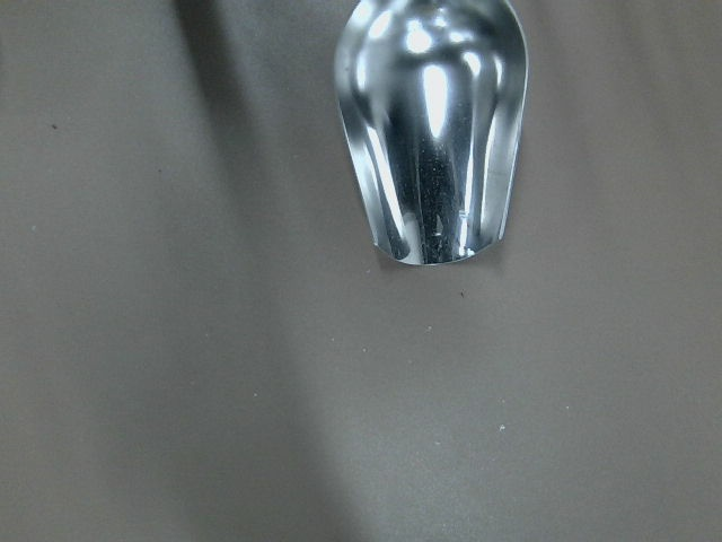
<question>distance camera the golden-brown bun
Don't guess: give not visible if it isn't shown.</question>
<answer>not visible</answer>
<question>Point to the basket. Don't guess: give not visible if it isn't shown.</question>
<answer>not visible</answer>
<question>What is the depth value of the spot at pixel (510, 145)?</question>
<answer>Approximately 0.274 m</answer>
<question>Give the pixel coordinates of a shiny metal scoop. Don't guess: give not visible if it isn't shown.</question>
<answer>(434, 124)</answer>
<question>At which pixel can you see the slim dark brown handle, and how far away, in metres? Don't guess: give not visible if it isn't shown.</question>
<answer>not visible</answer>
